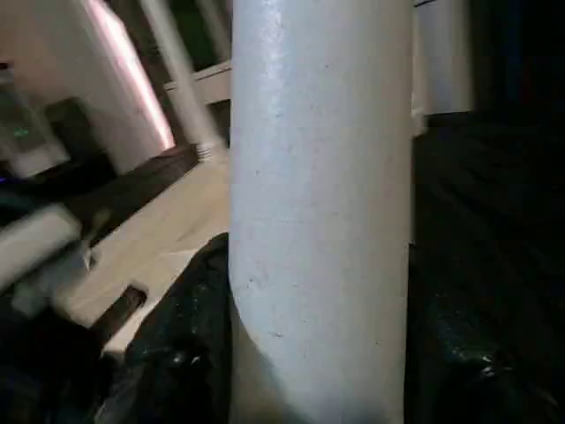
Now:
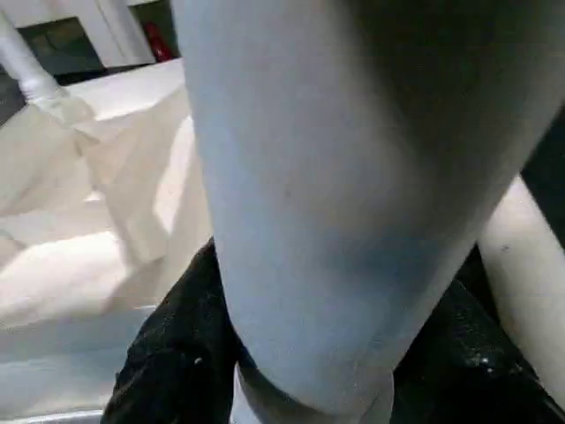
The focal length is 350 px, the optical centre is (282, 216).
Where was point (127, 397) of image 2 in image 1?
on the gripper
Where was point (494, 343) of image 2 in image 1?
on the gripper
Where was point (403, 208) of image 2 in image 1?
out of view
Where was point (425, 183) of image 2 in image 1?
out of view
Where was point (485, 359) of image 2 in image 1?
on the gripper
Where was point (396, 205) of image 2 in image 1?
out of view
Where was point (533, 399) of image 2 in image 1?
on the gripper
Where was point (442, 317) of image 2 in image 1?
on the gripper
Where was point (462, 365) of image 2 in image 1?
on the gripper
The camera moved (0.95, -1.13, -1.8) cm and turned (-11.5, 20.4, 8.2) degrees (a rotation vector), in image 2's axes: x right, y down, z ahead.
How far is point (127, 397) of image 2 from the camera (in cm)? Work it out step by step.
In image 1: it moves with the camera, so can't triangulate
Depth ≈ 5.7 cm
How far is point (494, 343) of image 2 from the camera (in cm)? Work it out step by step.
In image 1: it moves with the camera, so can't triangulate
Depth ≈ 6.6 cm
